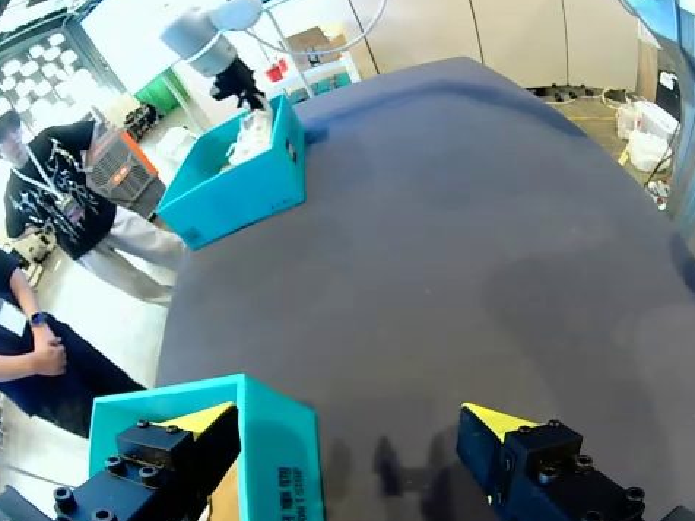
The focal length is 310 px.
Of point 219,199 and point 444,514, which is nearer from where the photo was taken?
point 444,514

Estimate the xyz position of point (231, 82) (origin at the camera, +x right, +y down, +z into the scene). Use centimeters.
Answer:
(-27.0, -42.6, 60.4)

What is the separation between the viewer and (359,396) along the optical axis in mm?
342

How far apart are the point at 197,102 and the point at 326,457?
2.999 meters

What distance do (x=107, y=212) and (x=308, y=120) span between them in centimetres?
107.0

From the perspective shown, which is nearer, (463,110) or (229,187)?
(229,187)

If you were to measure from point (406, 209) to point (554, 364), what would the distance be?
331 millimetres

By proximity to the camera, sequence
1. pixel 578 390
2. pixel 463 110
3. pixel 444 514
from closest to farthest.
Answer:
pixel 444 514 < pixel 578 390 < pixel 463 110

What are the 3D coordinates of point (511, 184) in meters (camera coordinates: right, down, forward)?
(0.278, -0.136, 0.465)

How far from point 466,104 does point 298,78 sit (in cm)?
138.5

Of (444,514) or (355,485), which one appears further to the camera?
(355,485)

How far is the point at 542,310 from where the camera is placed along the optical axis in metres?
0.324

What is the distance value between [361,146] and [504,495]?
709 millimetres

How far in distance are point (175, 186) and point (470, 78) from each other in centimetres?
89.2

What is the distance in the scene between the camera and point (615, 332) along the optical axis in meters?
0.266

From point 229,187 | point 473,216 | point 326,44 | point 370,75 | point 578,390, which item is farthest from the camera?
point 370,75

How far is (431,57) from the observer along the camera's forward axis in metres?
1.911

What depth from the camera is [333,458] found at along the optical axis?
301 millimetres

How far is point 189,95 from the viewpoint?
2.345 meters

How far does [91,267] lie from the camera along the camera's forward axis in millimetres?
1149

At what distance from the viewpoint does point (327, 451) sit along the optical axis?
309 millimetres

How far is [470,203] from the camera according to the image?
47.0 cm

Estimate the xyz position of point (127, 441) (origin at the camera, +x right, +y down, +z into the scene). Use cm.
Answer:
(-6.1, 4.7, 5.7)
